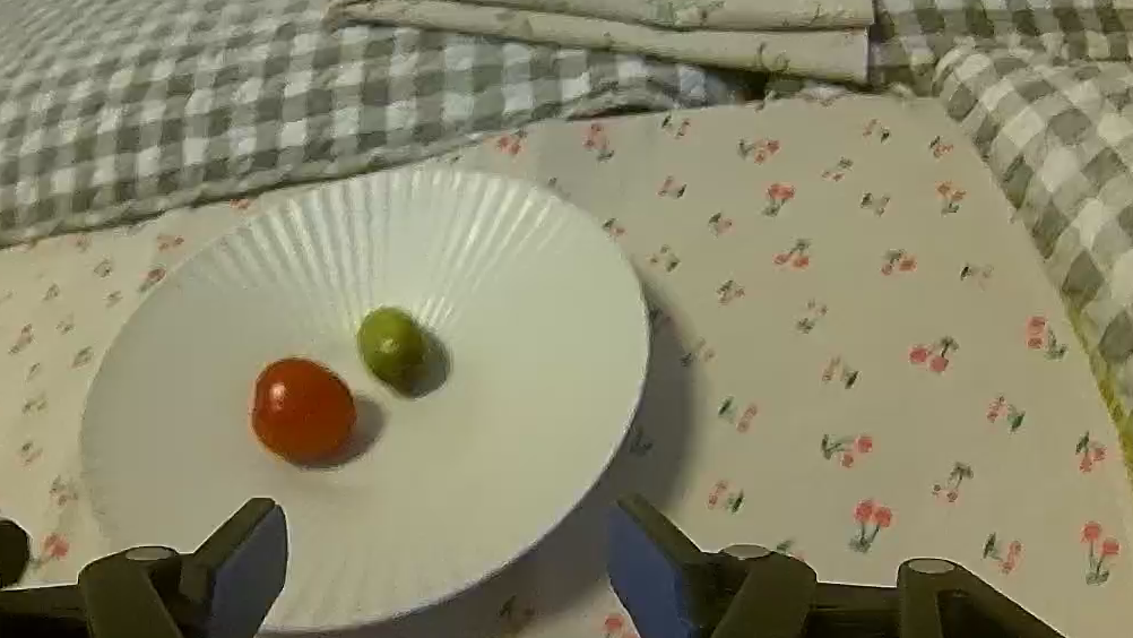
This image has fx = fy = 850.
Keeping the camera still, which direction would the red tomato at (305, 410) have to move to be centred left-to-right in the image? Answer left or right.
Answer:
right
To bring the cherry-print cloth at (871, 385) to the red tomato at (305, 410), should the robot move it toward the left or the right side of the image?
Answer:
left
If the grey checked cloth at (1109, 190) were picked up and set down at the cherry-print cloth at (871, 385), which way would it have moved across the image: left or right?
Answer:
left
